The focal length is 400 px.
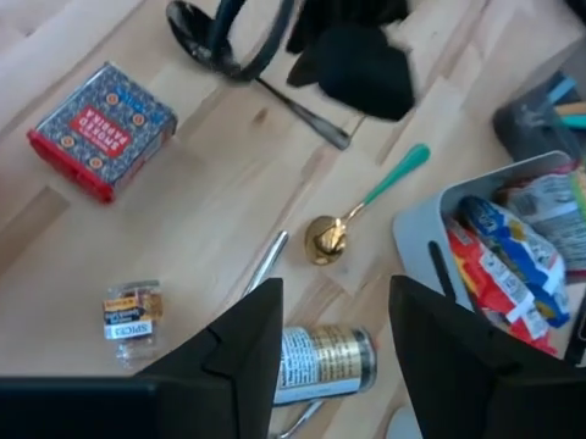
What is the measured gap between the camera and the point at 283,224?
0.365 metres

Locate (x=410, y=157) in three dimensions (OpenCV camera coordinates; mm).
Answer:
(128, -67, 426)

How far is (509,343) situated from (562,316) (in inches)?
13.11

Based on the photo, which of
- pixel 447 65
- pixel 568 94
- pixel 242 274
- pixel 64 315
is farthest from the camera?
pixel 568 94

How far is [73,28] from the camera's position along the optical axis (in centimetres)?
33.2

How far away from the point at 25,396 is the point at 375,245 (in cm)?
37.5

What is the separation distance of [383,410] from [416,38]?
1.345 ft

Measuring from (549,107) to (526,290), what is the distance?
0.226m

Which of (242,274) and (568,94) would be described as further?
(568,94)

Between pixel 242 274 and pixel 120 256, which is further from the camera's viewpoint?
pixel 242 274

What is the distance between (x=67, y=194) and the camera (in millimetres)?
309

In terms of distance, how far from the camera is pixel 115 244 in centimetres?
31.4

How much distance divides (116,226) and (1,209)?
78 mm

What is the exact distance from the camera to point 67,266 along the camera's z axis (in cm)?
30.0

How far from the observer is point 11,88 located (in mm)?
308

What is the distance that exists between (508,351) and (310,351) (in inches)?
9.77

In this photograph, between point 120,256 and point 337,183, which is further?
point 337,183

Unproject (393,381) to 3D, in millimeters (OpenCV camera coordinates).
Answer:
(97, 156, 375)

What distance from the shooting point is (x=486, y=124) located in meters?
0.478

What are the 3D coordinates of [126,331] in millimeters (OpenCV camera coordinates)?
(-113, 76, 270)

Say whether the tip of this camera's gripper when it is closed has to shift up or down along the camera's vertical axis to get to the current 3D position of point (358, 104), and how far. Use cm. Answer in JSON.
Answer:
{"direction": "up", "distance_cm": 8.8}

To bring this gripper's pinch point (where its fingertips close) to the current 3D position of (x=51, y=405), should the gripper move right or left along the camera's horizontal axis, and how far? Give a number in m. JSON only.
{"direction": "left", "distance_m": 0.035}

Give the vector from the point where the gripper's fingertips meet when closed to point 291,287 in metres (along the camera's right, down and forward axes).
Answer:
(-0.014, 0.041, 0.248)

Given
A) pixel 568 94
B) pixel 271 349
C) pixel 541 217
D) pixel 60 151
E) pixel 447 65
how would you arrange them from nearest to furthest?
pixel 271 349 < pixel 60 151 < pixel 541 217 < pixel 447 65 < pixel 568 94

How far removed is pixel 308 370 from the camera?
0.958 ft

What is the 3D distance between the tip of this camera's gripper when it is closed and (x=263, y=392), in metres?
0.039

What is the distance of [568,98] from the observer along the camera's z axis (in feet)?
1.706
